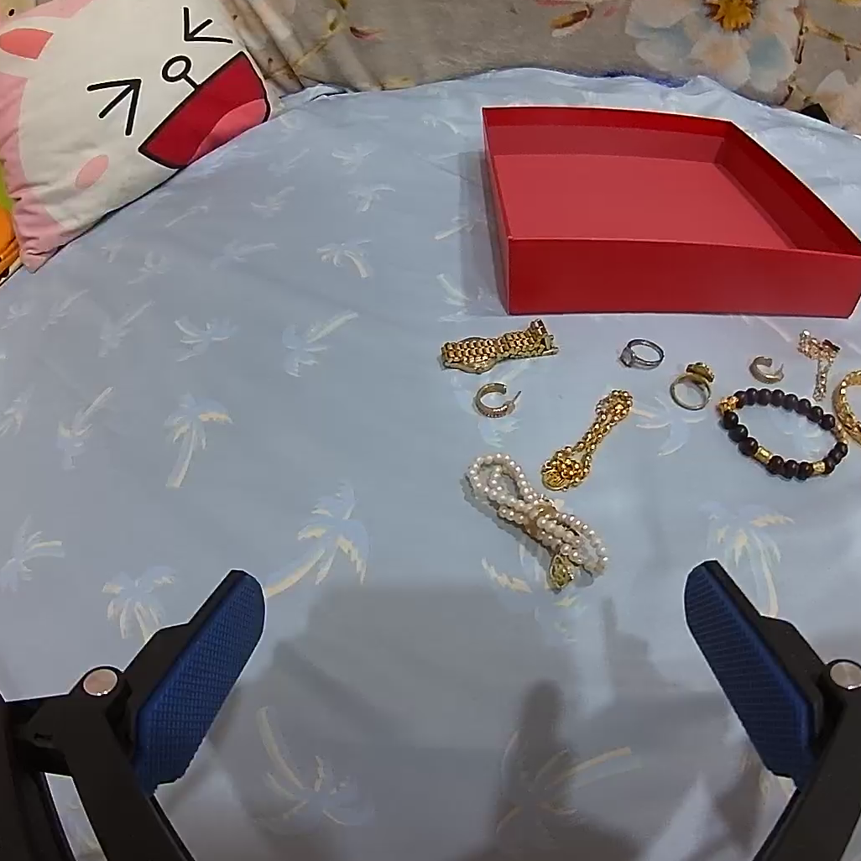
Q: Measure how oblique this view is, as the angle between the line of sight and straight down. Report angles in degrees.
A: 38°.
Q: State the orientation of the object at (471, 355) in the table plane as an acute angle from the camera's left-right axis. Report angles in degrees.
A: 4°.
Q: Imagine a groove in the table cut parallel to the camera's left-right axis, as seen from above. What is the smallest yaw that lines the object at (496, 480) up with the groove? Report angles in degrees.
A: 55°.
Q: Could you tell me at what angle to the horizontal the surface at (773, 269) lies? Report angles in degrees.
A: 90°.
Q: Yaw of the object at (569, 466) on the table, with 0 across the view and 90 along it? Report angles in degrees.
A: 47°.
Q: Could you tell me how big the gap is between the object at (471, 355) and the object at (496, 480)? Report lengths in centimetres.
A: 5.3 cm.
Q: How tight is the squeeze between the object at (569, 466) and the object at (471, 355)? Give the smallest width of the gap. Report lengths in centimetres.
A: 3.8 cm.
